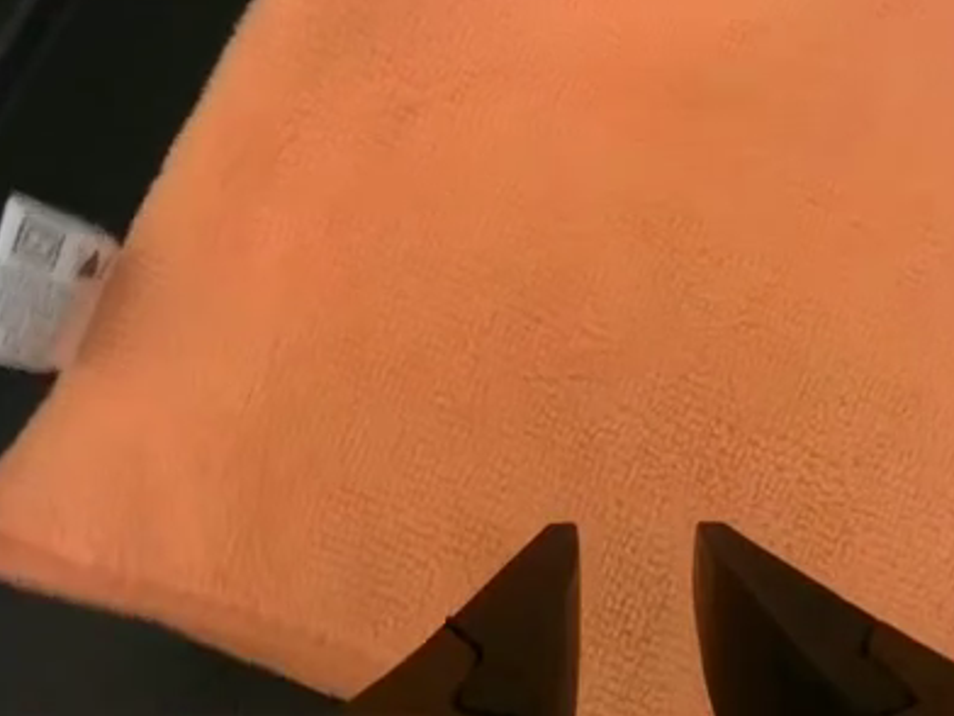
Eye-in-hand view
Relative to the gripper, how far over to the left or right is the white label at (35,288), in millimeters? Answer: 98 mm left
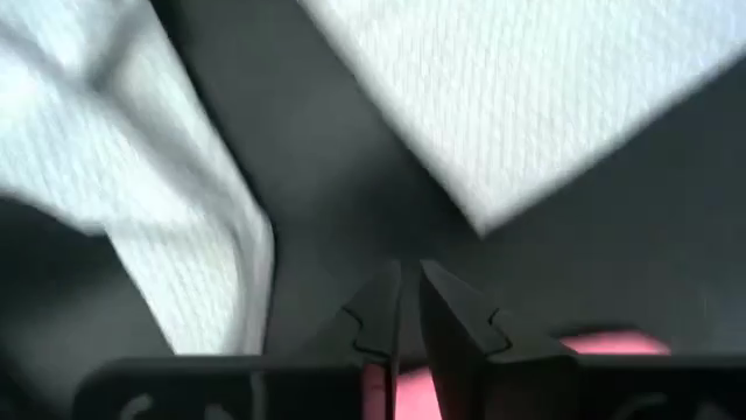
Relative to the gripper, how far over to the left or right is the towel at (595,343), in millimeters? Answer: 91 mm right
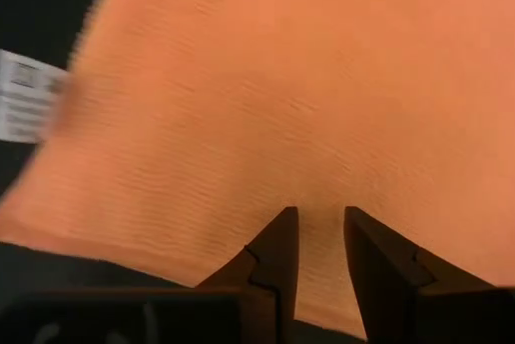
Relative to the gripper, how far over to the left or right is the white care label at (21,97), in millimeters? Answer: 99 mm left
